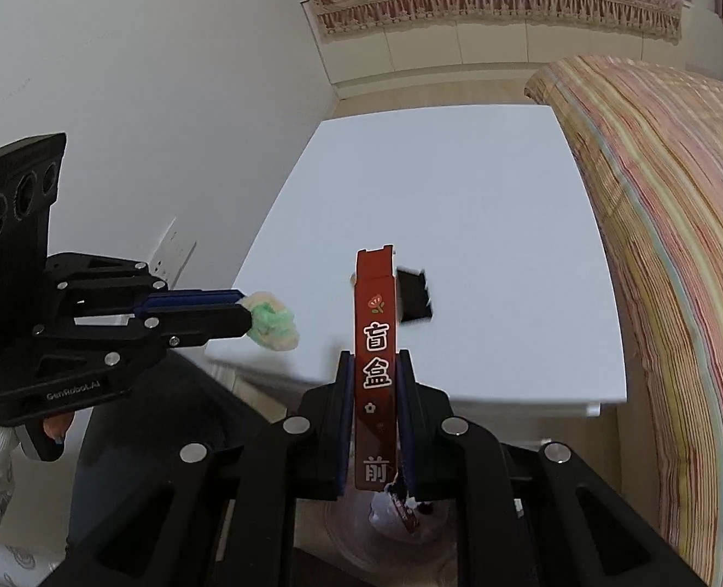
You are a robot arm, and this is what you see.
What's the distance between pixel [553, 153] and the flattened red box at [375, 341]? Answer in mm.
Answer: approx 326 mm
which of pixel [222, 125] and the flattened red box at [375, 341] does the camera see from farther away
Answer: I'd go with pixel [222, 125].
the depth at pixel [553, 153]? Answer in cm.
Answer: Depth: 30.6 cm.
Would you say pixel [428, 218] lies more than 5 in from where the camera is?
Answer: yes
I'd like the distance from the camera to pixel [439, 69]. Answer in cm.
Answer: Close to 139.0 cm.
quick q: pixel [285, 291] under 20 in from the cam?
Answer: yes
